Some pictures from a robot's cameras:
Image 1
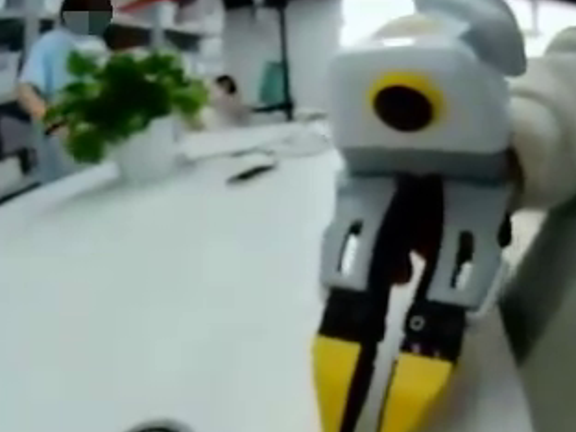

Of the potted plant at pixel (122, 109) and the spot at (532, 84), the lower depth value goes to the spot at (532, 84).
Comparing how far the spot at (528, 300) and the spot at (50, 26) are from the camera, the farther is the spot at (50, 26).
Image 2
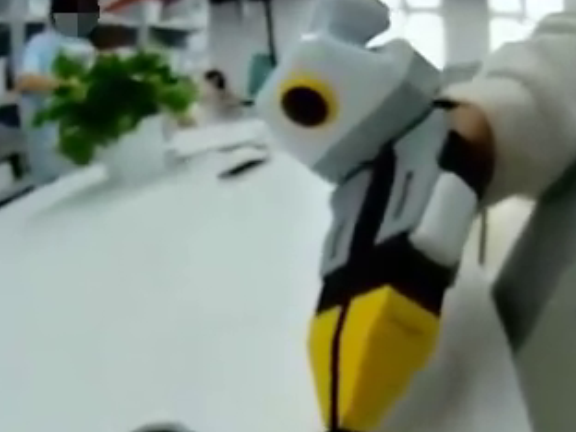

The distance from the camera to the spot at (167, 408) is 0.175 meters.
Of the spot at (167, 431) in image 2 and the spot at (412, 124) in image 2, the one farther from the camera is the spot at (412, 124) in image 2.
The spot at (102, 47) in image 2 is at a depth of 3.073 meters.
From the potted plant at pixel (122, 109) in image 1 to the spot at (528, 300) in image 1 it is 0.739 meters.
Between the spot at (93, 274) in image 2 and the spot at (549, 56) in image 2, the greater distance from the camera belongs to the spot at (93, 274) in image 2.
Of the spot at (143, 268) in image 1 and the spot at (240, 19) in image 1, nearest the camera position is the spot at (143, 268) in image 1.
